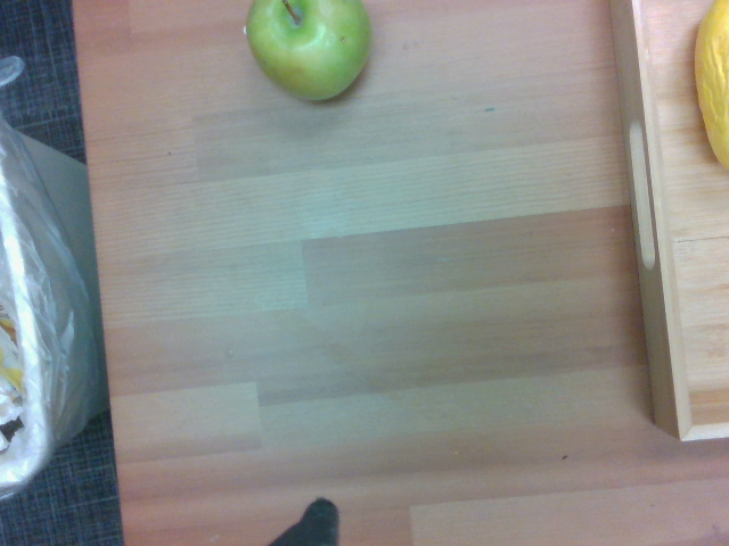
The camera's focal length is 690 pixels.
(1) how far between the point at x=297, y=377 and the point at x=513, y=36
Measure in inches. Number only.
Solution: 10.2
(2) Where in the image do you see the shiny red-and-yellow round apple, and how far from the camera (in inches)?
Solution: no shiny red-and-yellow round apple visible
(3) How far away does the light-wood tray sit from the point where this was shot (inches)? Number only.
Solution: 16.7
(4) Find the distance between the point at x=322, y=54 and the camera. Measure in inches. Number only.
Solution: 15.8
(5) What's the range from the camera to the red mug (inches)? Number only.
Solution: no red mug in view
